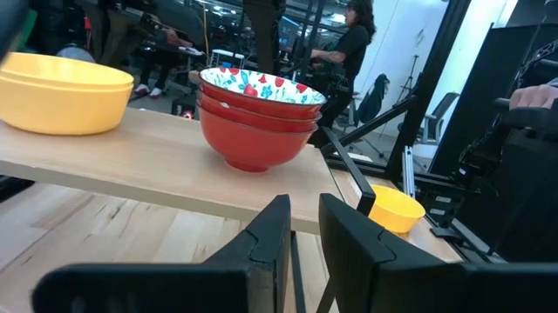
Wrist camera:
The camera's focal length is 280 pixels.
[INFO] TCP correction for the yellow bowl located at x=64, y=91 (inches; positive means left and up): (+8, +1)
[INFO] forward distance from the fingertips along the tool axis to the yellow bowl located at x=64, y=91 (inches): 6
